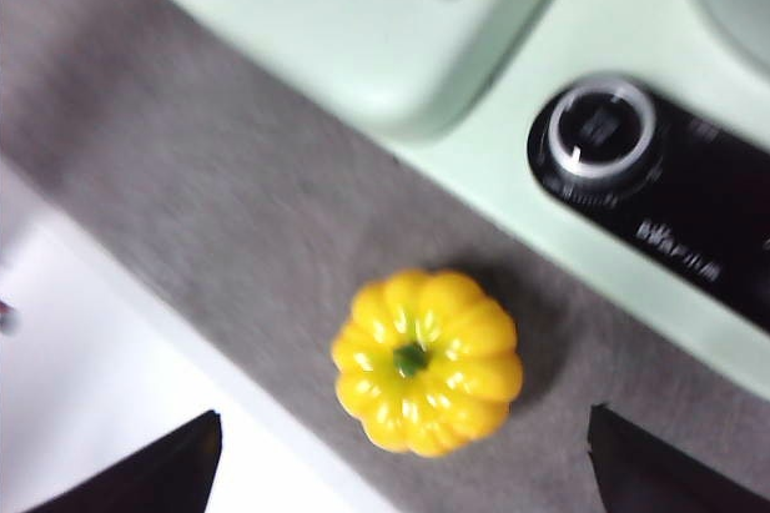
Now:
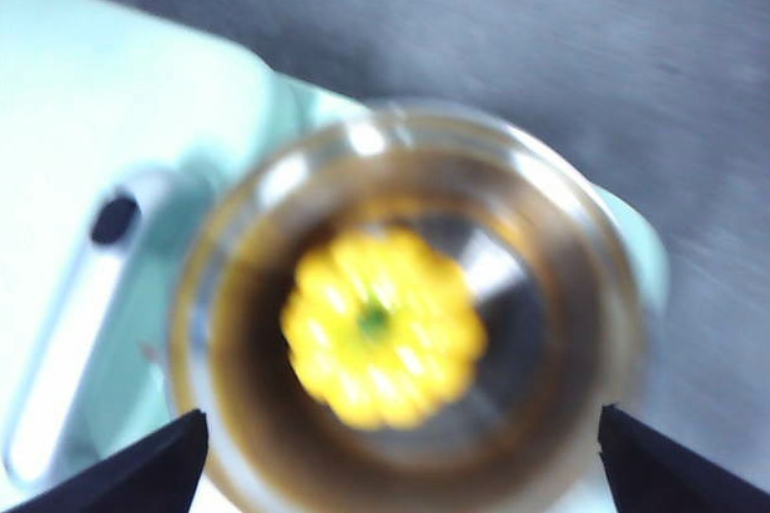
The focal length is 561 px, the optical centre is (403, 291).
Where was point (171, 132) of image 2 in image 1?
out of view
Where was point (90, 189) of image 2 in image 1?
out of view
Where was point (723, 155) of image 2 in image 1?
out of view
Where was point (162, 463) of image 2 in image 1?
on the gripper
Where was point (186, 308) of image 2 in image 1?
out of view
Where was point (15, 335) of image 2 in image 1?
out of view
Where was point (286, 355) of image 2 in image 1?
out of view
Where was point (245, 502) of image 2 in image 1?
out of view
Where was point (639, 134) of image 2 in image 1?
out of view
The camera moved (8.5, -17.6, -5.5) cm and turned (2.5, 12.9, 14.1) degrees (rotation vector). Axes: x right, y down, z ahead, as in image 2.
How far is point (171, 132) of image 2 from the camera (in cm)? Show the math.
Match in image 1: out of view, so can't triangulate
Depth ≈ 23.9 cm
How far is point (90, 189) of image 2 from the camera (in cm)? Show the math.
Match in image 1: out of view, so can't triangulate
Depth ≈ 24.3 cm
